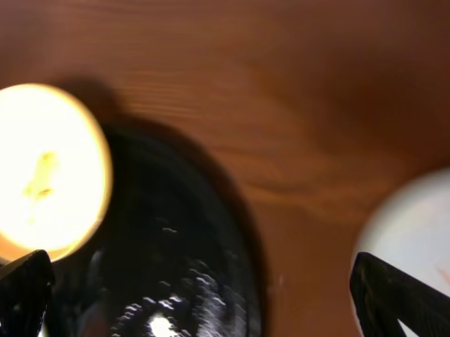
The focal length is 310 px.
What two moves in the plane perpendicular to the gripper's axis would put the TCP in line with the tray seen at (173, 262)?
0.9 in to the left / 5.0 in down
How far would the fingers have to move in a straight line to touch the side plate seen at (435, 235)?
approximately 8.9 in
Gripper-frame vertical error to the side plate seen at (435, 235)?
2.8 in down
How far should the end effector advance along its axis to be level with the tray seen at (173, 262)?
approximately 5.9 in
